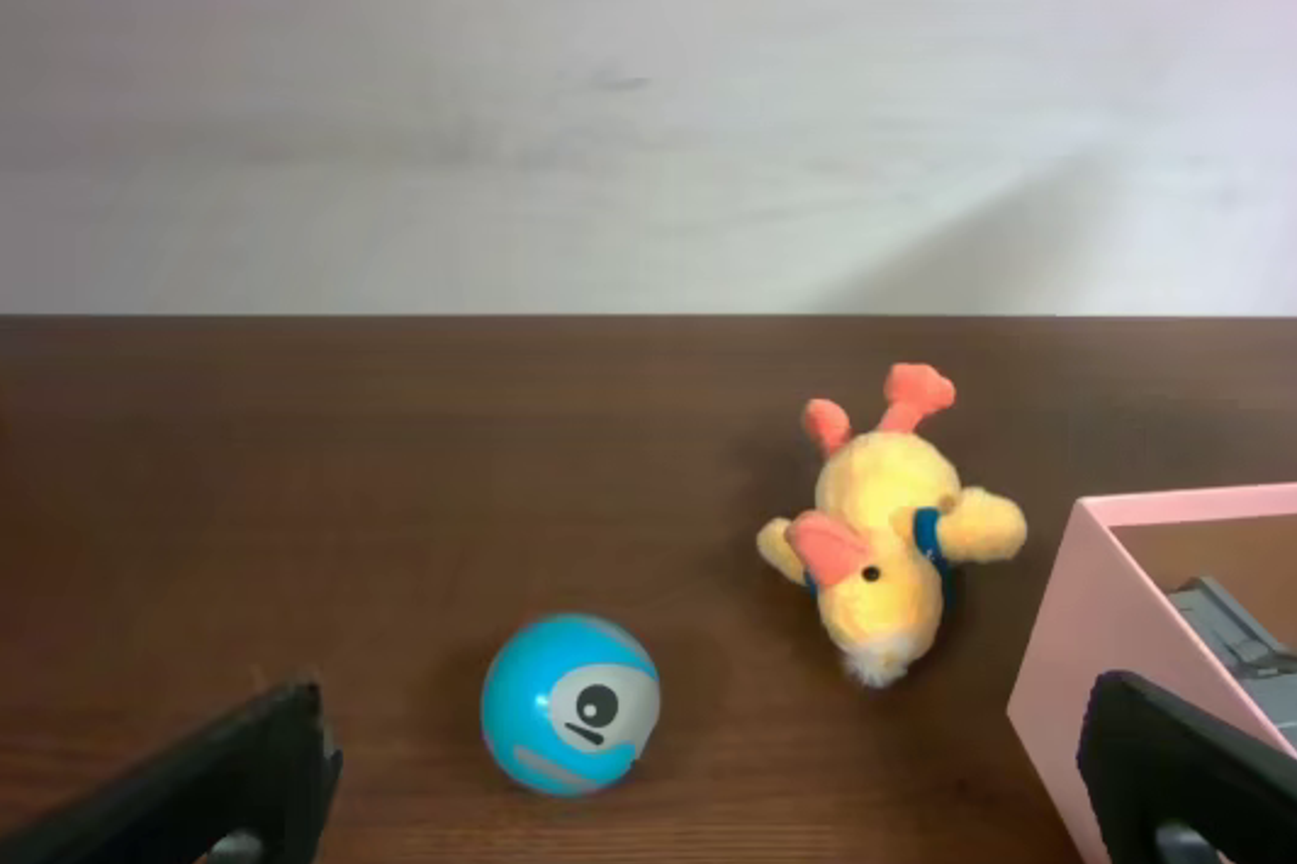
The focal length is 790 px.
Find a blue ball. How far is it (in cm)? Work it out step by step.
Location: (570, 697)
Edges: (570, 614), (570, 794)
Size in pixels = 794 - 614 = 180 px
Real size: about 5.5 cm
Distance from the camera = focal length * real size / size in pixels = 790 * 5.5 / 180 = 24.1 cm
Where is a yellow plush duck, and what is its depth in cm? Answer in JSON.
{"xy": [899, 524], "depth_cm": 32.7}
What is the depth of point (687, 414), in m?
0.49
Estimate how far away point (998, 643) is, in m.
0.33
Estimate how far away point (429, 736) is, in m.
0.29
